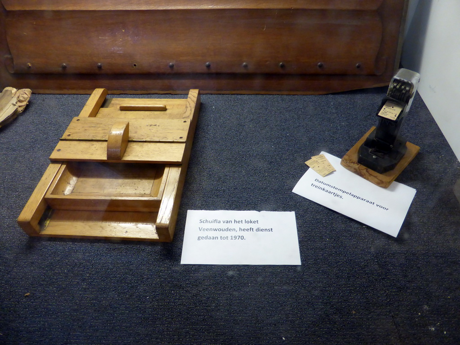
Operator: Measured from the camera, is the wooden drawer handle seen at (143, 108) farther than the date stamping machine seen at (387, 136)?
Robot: yes
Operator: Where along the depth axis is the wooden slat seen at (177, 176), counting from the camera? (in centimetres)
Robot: 73.5 centimetres
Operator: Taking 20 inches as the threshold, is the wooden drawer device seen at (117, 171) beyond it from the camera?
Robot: yes
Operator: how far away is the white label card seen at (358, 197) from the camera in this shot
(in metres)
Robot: 0.744 metres
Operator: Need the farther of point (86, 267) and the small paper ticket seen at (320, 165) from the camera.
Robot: the small paper ticket seen at (320, 165)
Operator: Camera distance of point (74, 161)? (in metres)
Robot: 0.789 metres
